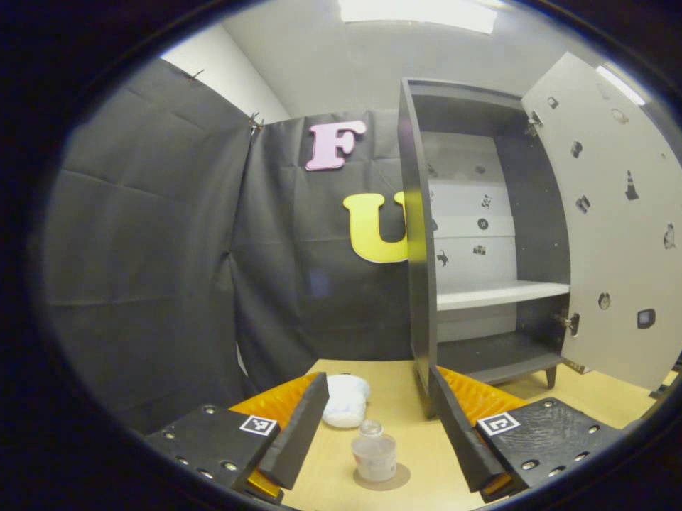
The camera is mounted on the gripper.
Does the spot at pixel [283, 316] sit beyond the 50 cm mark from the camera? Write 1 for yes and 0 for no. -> 1
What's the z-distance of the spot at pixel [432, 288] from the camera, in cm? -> 36.7 cm from the camera.
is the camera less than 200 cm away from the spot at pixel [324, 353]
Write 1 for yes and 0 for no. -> 1
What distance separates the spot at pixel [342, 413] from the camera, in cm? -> I'd say 39.3 cm.
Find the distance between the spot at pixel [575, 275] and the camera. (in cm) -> The camera is 30.6 cm from the spot at pixel [575, 275].
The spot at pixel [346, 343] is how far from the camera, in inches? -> Approximately 33.2 in.
